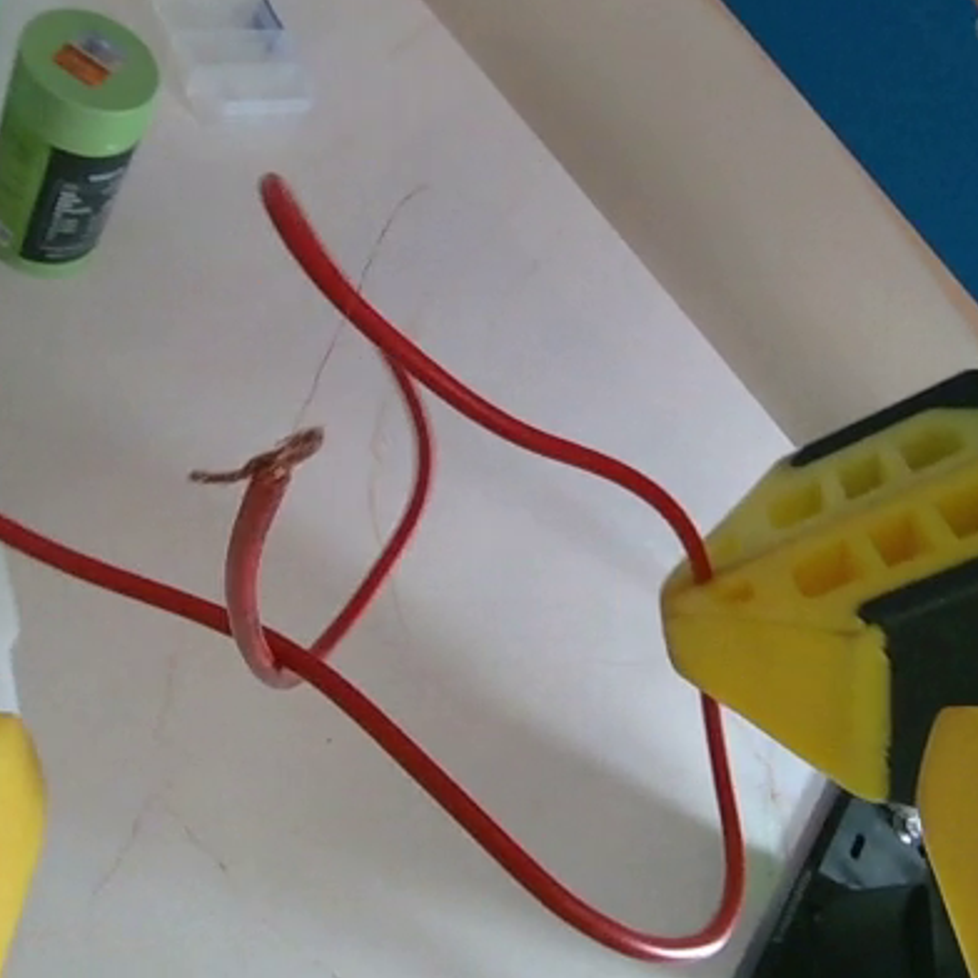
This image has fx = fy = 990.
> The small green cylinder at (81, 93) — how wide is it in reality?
That'd be about 4.7cm.
